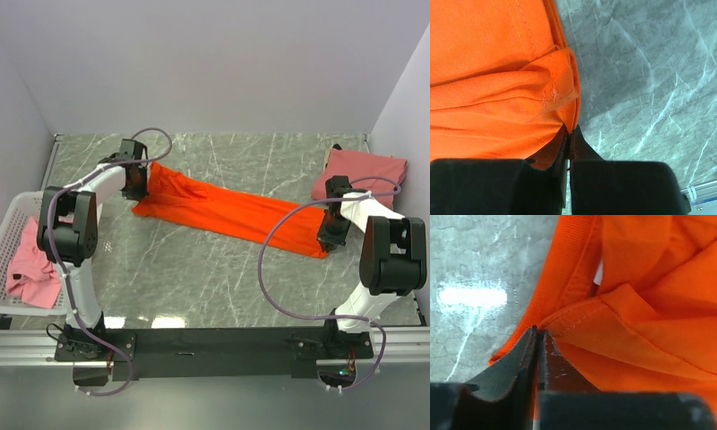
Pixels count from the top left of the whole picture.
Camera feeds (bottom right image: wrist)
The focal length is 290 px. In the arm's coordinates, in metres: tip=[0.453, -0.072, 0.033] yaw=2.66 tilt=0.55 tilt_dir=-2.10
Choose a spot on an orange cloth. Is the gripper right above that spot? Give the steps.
Orange cloth: at (684, 270)
Going straight down, the gripper lands at: (539, 326)
Error right in the image ≈ 0.073 m
Error up in the image ≈ 0.034 m
Image right, in the arm's axes = (cos(yaw), sin(yaw)) = (cos(2.66), sin(2.66)) = (-0.886, 0.463)
Image up, in the arm's axes = (-sin(yaw), cos(yaw)) = (-0.463, -0.886)
Move = error right × image right + error up × image up = 0.073 × (-0.886, 0.463) + 0.034 × (-0.463, -0.886) = (-0.080, 0.004) m
Goal = tip + move = (0.453, -0.072) + (-0.080, 0.004) = (0.373, -0.068) m
Length of the move = √((-0.080)² + 0.004²) = 0.080 m
Lined up (within 0.02 m)? 0.080 ≥ 0.02, so no
